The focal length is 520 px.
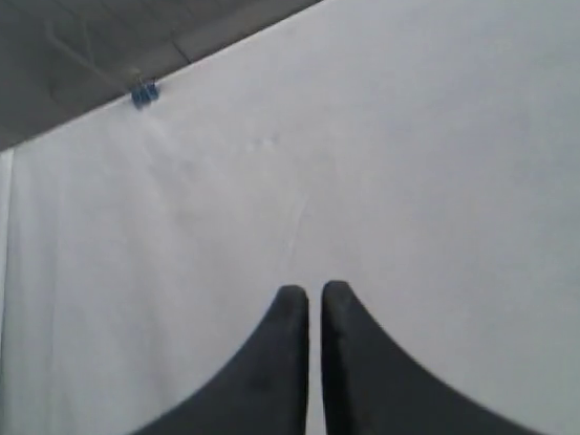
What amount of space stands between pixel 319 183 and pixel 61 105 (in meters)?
1.786

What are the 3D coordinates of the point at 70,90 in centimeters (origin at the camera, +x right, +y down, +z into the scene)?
(-91.6, -53.2, 216.8)

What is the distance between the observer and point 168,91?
891 millimetres

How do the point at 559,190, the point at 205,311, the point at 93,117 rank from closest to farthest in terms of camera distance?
the point at 559,190
the point at 205,311
the point at 93,117

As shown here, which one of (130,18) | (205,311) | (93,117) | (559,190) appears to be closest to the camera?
(559,190)

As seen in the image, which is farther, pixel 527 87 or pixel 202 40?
pixel 202 40

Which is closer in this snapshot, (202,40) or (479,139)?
(479,139)

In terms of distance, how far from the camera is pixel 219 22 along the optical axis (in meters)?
2.052

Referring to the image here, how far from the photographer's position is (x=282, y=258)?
763mm

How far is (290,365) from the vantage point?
3.17 inches

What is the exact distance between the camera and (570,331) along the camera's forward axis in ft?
2.112

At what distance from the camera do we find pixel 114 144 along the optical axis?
2.943 feet

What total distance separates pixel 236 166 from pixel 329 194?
0.162 metres

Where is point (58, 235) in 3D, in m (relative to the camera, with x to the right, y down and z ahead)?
(-0.392, 0.030, 0.885)

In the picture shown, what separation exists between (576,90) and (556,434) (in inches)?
17.35

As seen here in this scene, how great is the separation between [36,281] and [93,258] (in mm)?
114

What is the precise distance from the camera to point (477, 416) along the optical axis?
0.211 feet

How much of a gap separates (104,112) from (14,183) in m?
0.210

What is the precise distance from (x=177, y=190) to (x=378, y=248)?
340mm

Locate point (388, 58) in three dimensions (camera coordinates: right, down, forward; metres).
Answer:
(0.151, -0.244, 0.784)

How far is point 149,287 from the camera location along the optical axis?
0.810 meters

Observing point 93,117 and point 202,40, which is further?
point 202,40

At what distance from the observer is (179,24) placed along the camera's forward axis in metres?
2.069
